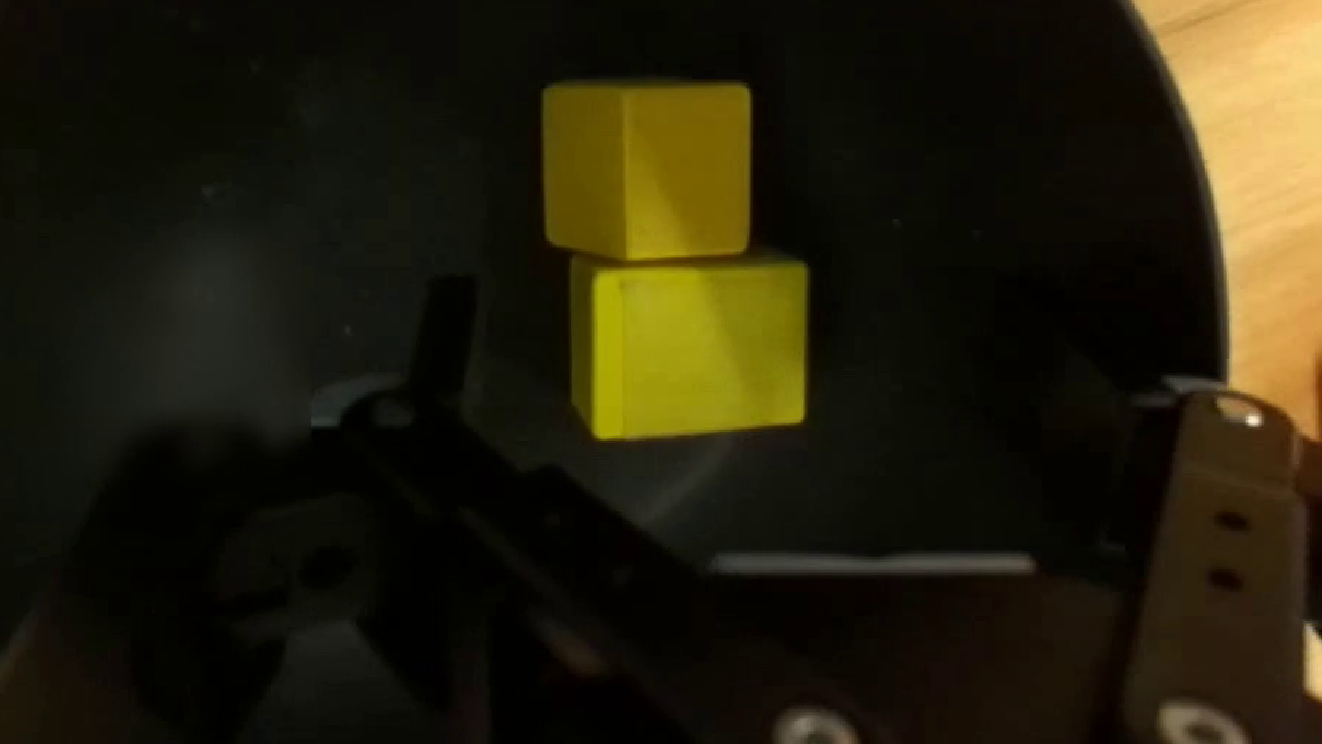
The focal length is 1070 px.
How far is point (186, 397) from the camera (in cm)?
16.6
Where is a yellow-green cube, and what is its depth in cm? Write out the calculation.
Position in the image: (685, 327)
Edge pixels: (688, 262), (689, 434)
Apparent size = √((689 − 688)² + (434 − 262)²) = 172 px
Real size ≈ 2.9 cm
Depth = focal length × real size / apparent size = 1070 × 2.9 / 172 = 18.0 cm
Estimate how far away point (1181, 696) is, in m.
0.07
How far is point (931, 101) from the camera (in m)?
0.16
